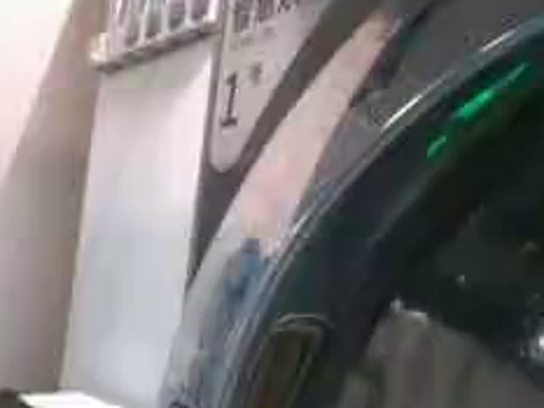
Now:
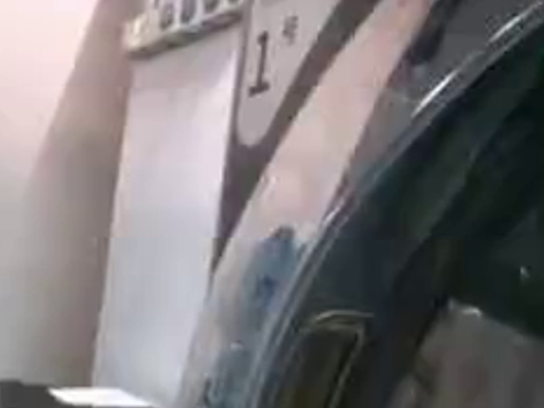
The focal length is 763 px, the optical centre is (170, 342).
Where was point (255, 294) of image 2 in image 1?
[225, 303]
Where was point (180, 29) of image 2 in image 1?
[146, 45]
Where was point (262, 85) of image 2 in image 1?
[232, 120]
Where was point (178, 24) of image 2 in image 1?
[143, 40]
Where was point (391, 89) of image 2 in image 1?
[338, 135]
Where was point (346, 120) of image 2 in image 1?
[303, 158]
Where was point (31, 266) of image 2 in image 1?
out of view
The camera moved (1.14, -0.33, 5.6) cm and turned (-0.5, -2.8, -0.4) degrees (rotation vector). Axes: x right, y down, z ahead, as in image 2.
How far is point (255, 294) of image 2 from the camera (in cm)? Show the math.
Same point in image 1: (225, 303)
Lens distortion: small
Without the rotation = (225, 303) rotated by (0.5, 2.8, 0.4) degrees = (263, 297)
Parallax in x = 263 - 255 = 8 px, too small to triangulate
Depth by eye ~ 29.3 cm
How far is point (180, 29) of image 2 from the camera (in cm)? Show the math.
Same point in image 1: (146, 45)
Lens distortion: small
Without the rotation = (146, 45) rotated by (0.5, 2.8, 0.4) degrees = (185, 37)
Parallax in y = 37 - 29 = 8 px, too small to triangulate
Depth by eye ~ 185.8 cm
